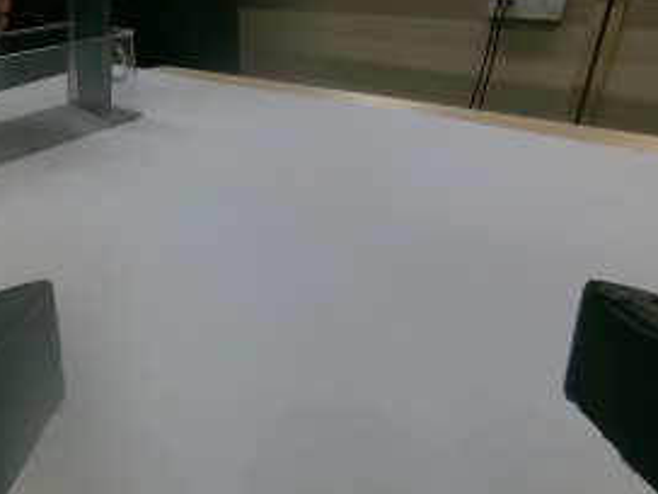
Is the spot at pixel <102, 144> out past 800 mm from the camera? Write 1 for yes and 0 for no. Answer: 0
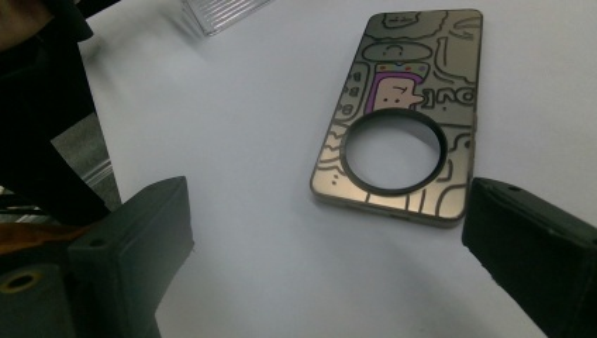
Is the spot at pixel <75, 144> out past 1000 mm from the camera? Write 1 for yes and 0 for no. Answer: 1
